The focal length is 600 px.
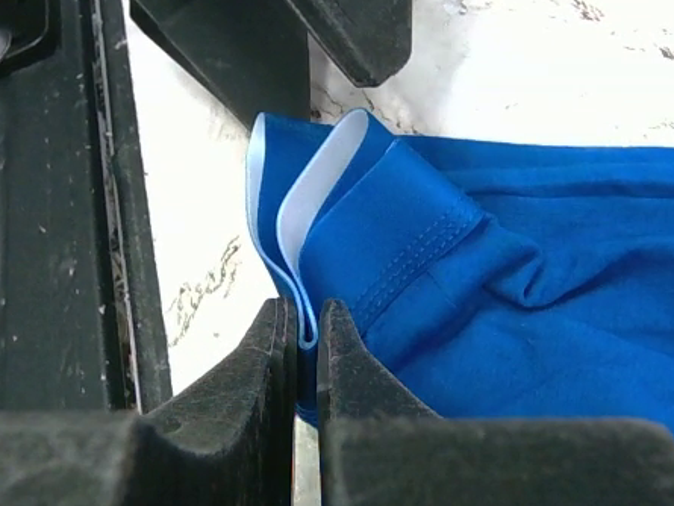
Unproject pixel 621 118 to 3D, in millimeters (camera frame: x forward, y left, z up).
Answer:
(179, -87, 41)

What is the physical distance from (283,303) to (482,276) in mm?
50

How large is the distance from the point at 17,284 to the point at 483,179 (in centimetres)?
17.5

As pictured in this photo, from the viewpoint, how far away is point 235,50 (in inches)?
7.78

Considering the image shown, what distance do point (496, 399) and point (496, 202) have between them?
2.26 inches

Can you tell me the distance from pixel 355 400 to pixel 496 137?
5.10 inches

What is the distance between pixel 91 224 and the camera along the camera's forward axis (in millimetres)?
227

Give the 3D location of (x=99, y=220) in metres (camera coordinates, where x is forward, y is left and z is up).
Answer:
(0.229, 0.092, 0.013)

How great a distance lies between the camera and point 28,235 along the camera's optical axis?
234mm

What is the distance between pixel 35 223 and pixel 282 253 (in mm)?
142

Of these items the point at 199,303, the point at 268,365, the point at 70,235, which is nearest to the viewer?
the point at 268,365

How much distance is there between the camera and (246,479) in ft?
0.229

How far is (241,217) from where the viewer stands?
0.206 metres

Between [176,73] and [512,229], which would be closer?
[512,229]

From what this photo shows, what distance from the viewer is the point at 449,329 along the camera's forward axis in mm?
149

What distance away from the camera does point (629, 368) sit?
0.445 feet

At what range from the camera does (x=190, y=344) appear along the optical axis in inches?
7.45

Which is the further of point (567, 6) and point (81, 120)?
point (81, 120)

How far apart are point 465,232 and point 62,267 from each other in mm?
154

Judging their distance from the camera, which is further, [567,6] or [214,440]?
[567,6]

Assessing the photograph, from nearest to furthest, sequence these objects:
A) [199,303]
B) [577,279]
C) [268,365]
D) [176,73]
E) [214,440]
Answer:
[214,440], [268,365], [577,279], [199,303], [176,73]

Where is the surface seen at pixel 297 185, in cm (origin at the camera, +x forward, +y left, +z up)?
(14.5, 1.0, 1.7)

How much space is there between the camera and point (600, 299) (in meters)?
0.145
